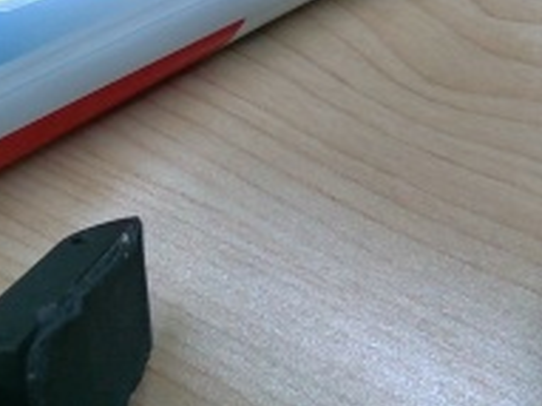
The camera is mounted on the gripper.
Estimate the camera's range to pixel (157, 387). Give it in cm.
about 10.3 cm

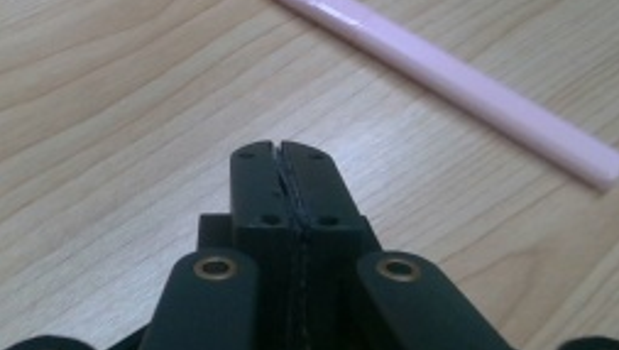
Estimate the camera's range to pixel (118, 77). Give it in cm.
about 15.2 cm

